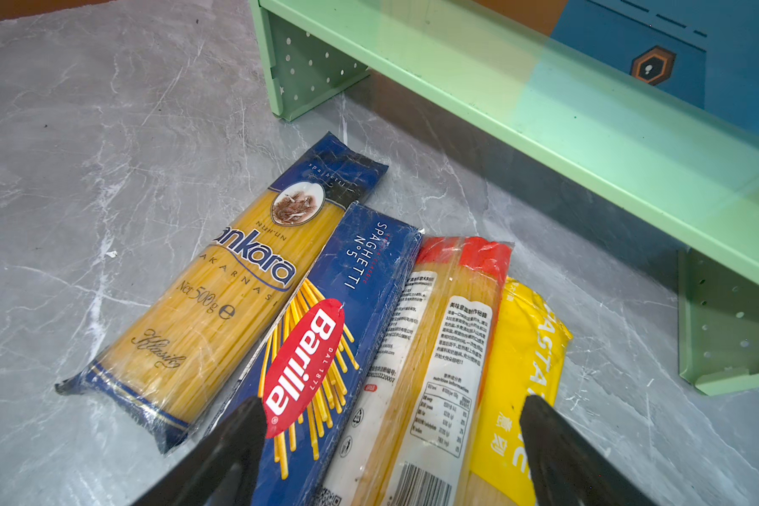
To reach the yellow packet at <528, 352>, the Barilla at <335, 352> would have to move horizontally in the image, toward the right.
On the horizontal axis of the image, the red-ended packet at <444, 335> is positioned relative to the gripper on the right.
